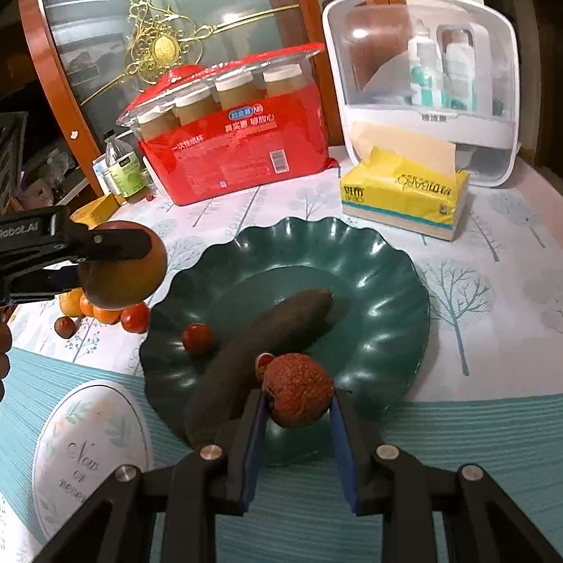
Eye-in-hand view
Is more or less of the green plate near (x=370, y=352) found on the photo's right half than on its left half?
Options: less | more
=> more
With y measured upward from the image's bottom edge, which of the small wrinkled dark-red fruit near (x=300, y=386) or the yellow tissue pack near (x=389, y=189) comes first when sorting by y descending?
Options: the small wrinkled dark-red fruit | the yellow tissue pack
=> the yellow tissue pack
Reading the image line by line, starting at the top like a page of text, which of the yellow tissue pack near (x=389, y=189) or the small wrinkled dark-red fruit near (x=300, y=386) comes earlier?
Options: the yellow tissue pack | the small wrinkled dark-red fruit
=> the yellow tissue pack
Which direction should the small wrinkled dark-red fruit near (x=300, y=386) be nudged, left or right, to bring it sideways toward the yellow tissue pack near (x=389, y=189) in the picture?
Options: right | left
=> right
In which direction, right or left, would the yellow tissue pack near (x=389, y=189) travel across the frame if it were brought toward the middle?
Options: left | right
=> left
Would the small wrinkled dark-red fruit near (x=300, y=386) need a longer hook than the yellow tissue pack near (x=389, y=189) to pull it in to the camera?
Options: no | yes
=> no
